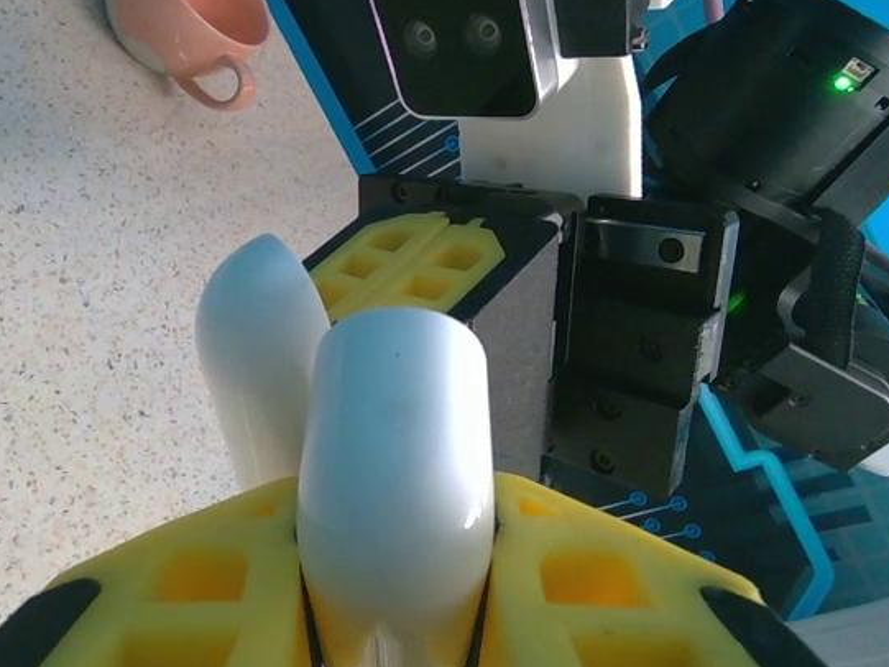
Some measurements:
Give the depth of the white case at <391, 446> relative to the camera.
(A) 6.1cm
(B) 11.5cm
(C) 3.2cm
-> A
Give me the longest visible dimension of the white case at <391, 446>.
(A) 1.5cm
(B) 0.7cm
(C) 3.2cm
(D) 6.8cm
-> C
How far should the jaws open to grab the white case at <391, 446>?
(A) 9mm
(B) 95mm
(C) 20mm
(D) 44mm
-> C
